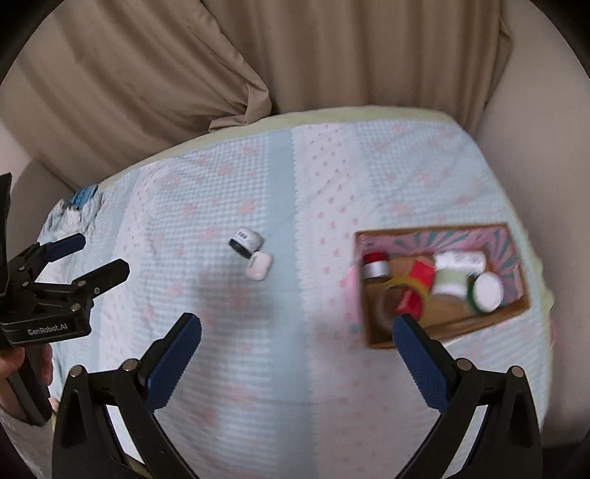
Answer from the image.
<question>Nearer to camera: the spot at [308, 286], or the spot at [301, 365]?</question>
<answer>the spot at [301, 365]</answer>
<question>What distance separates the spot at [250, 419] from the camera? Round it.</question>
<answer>0.31 metres</answer>
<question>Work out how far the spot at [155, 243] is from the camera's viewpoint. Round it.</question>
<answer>0.52 metres</answer>
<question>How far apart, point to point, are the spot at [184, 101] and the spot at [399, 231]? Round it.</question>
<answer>0.77 metres</answer>
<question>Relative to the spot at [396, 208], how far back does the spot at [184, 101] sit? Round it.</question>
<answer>0.15 metres</answer>
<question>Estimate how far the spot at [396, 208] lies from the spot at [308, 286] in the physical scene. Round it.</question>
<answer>0.24 metres</answer>
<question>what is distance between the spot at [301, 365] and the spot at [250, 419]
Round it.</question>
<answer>0.14 metres</answer>
